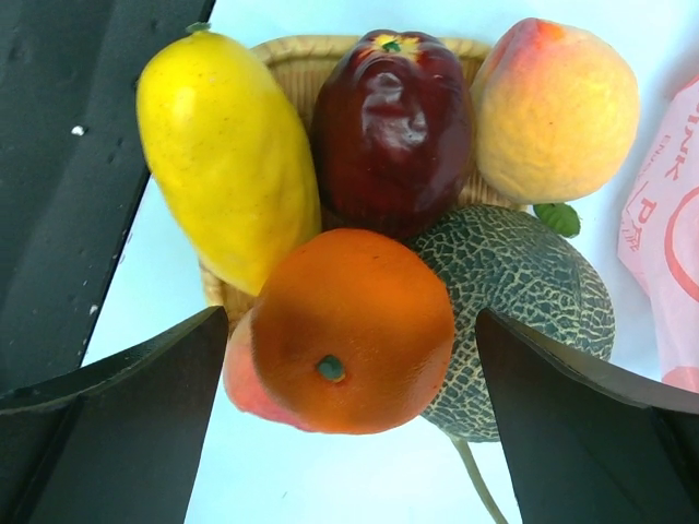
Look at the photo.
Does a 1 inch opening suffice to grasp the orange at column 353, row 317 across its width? no
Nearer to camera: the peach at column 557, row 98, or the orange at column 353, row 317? the orange
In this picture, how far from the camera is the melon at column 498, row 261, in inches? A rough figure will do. Looks like 7 inches.
